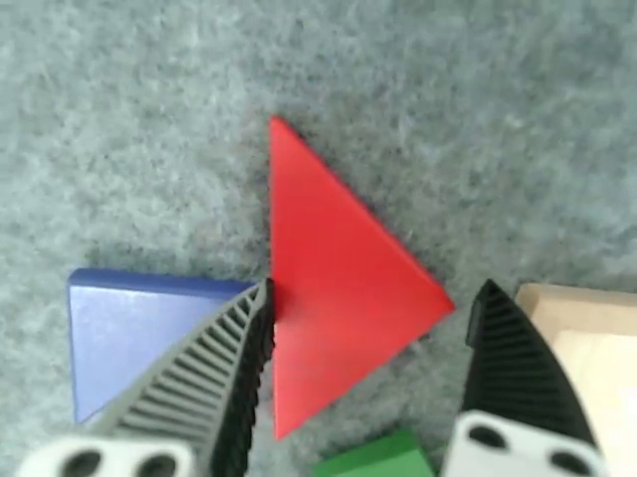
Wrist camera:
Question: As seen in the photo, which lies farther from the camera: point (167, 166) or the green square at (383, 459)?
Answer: green square at (383, 459)

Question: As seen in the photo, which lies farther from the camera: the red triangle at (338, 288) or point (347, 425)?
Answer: point (347, 425)

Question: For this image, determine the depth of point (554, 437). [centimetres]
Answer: 7.2

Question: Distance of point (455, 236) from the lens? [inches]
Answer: 5.3

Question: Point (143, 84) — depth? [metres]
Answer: 0.119

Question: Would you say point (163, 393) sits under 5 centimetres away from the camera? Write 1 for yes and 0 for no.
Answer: 0

